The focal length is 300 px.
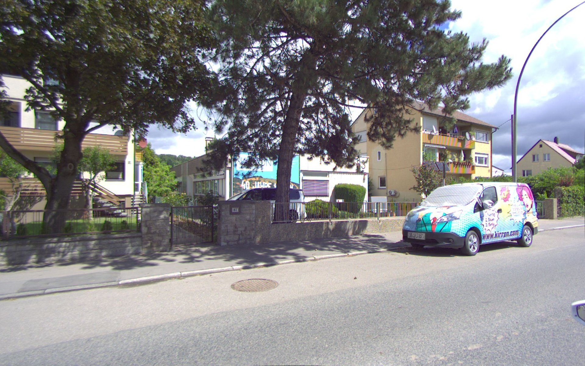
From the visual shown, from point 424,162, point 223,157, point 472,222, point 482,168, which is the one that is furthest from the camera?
point 482,168

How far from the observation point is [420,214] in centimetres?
773

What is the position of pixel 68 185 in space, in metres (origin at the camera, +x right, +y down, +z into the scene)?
(-6.37, 0.01, 8.44)

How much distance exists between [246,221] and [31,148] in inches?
643

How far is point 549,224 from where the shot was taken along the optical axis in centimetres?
1375

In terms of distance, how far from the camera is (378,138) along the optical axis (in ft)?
39.4

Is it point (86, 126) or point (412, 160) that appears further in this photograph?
point (412, 160)

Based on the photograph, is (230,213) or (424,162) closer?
(230,213)

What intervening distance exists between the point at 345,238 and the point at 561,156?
64692 mm

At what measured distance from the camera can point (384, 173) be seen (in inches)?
1303

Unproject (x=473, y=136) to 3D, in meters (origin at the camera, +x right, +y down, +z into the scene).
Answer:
(21.09, -5.49, 35.51)

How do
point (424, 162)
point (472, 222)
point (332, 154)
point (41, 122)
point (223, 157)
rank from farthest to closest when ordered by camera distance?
point (424, 162)
point (41, 122)
point (332, 154)
point (223, 157)
point (472, 222)

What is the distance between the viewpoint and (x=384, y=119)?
11.0m

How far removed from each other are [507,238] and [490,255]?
143 inches

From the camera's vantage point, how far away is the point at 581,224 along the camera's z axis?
47.3 feet

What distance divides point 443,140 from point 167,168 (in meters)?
30.0

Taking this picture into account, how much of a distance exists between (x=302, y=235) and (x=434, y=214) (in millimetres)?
3833

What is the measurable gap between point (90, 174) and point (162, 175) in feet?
47.7

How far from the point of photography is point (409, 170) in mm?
30421

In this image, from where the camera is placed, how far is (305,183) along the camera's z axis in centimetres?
2248

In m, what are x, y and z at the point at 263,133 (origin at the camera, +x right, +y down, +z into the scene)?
(-1.29, -2.05, 12.43)

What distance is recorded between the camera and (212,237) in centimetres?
866
